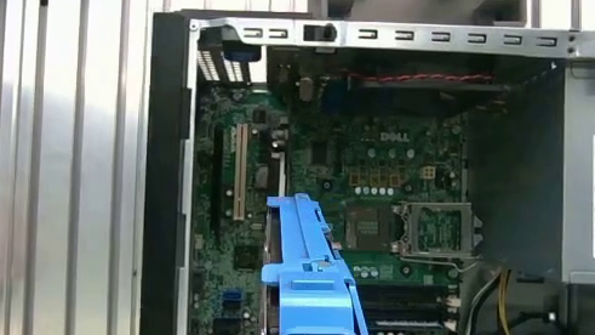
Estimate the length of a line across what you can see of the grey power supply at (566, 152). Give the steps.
Real span: about 13.7 cm
Endpoints: (566, 63), (566, 282)
Span in the image = 282 - 63 = 219 px
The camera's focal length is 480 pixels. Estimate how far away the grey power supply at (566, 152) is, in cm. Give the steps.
Depth = focal length * real span / span in the image = 480 * 13.7 / 219 = 30.0 cm
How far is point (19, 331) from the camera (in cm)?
45.1
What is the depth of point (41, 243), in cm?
45.4
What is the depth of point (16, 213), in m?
0.455
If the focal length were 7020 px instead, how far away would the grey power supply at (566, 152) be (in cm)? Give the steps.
Depth = focal length * real span / span in the image = 7020 * 13.7 / 219 = 439.2 cm
